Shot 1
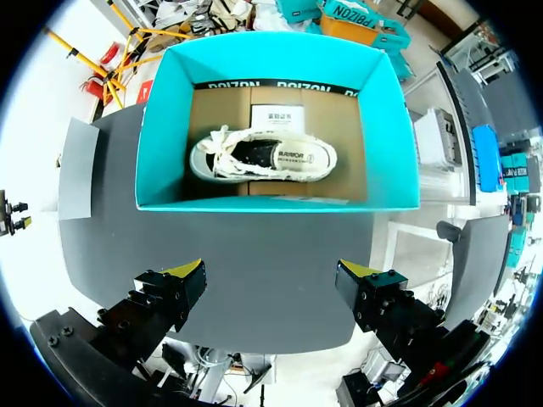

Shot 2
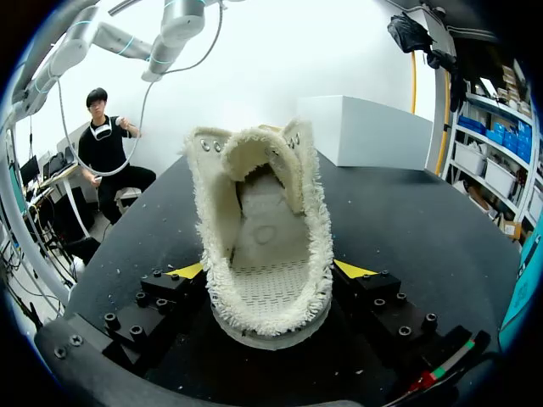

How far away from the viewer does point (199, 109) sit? 124 centimetres
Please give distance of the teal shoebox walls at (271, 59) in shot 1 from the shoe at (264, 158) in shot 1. 20 centimetres
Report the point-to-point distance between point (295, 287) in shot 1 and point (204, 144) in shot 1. 33 centimetres
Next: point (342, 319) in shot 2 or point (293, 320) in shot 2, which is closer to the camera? Point (293, 320) in shot 2
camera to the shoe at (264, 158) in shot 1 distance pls 27 centimetres
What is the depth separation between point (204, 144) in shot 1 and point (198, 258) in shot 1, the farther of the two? 8 centimetres
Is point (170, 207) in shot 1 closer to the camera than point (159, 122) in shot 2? Yep
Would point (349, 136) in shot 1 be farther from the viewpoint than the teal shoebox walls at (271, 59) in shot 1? Yep
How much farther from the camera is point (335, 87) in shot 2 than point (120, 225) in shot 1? 85 centimetres
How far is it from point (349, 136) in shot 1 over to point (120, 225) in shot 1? 60 centimetres
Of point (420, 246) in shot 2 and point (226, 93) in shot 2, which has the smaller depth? Point (420, 246) in shot 2
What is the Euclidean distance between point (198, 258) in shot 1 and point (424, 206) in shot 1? 70 centimetres
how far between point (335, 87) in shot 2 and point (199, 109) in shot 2 113 centimetres
